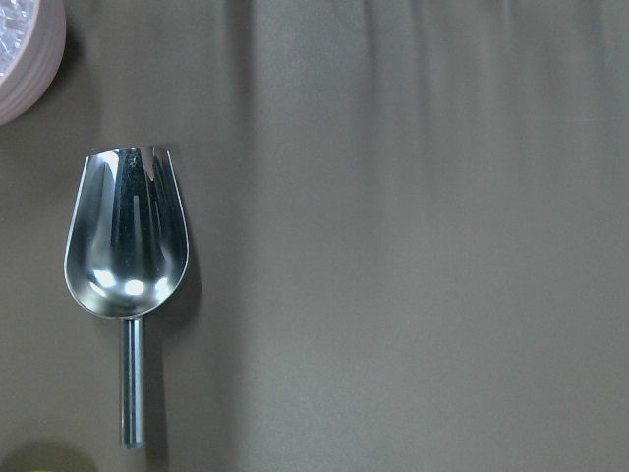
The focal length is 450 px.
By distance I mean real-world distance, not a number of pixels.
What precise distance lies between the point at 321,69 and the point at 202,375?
28.3 cm

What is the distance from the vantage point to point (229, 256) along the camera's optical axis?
0.392 m

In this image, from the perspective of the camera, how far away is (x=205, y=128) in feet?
1.300

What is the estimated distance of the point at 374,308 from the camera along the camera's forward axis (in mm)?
389

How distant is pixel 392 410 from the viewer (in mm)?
385

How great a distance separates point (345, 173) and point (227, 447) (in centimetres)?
25.5

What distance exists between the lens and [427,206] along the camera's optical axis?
1.284 feet

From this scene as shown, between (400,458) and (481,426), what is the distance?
0.073 m

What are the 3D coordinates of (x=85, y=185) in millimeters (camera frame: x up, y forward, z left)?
(40, 368, 186)

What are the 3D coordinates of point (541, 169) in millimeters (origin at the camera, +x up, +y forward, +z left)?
(56, 391, -194)

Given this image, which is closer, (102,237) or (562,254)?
(102,237)

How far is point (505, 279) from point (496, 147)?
0.114m

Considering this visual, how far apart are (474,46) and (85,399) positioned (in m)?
0.454

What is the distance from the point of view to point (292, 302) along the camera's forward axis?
0.390m

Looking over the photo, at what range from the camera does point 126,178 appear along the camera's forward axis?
14.79 inches

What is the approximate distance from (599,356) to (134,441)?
37.9cm

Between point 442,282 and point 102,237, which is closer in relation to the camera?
point 102,237

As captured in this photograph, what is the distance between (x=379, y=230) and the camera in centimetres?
39.1

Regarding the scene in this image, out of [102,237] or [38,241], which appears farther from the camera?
[38,241]

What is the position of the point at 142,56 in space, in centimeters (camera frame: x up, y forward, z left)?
(15.7, 39.9, 15.2)

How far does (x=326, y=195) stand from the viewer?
0.393 metres
